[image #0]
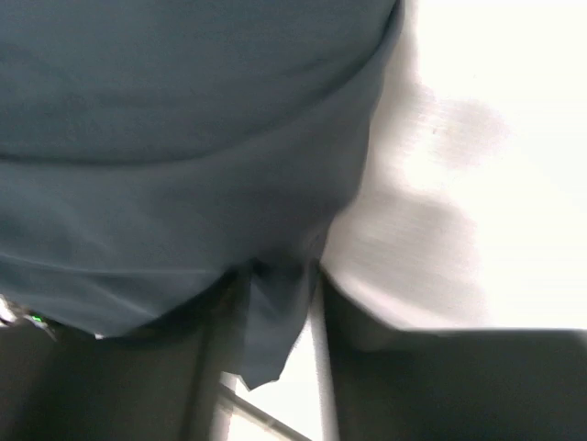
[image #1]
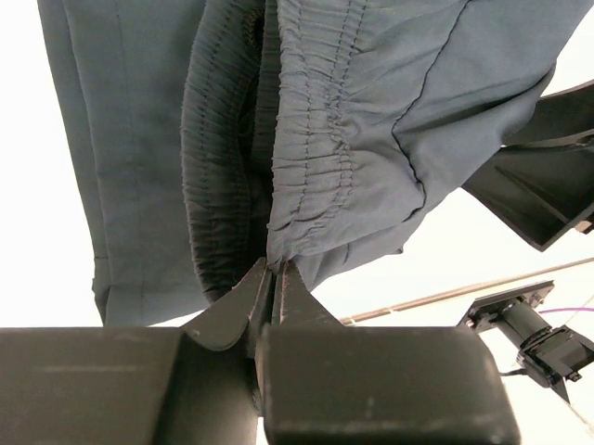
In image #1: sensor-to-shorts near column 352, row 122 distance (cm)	15.8
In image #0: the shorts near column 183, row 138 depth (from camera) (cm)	15.0
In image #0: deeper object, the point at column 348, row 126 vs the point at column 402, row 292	point at column 402, row 292
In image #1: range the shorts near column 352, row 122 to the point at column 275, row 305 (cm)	9.6
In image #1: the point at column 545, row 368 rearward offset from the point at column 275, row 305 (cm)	40.1
